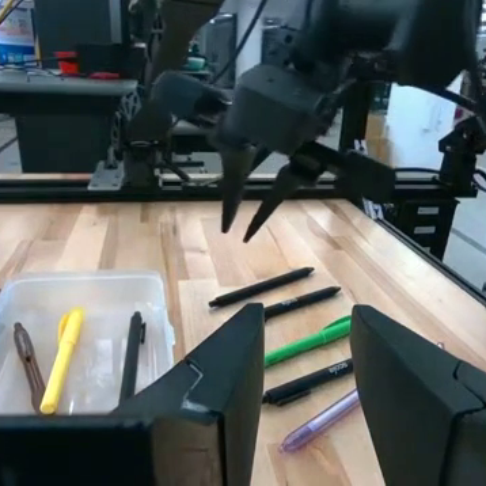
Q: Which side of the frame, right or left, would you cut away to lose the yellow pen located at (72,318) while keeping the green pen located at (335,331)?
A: left
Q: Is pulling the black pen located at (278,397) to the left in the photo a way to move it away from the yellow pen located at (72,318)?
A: no
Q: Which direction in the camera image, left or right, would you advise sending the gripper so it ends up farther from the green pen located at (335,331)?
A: left
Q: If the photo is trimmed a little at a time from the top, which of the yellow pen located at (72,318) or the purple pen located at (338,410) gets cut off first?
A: the yellow pen
